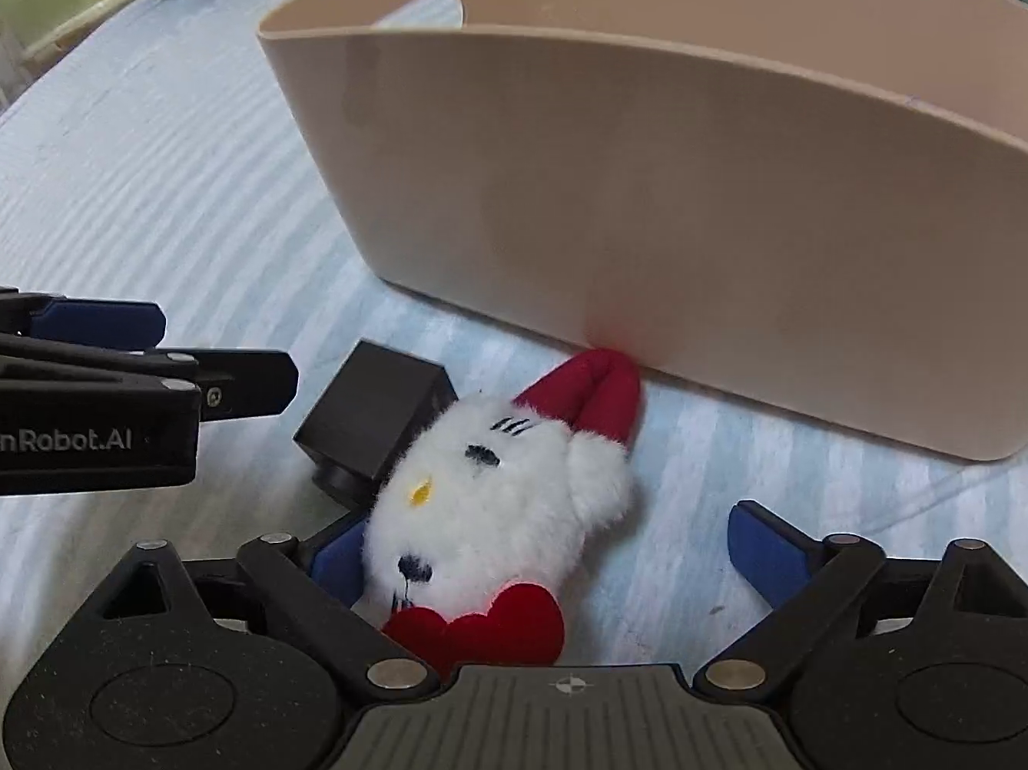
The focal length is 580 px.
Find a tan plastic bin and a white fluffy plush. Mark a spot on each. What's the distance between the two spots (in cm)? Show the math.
Tan plastic bin: pixel (763, 160), depth ≈ 10.3 cm
White fluffy plush: pixel (459, 520), depth ≈ 12.0 cm
Difference across the image ≈ 9.6 cm
Depth difference = 12.0 - 10.3 = 1.7 cm
Total distance = √(difference across the image² + depth difference²) = √(9.6² + 1.7²) = 9.7 cm
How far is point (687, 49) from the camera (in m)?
0.090
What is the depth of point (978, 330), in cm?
11.2
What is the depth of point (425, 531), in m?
0.115
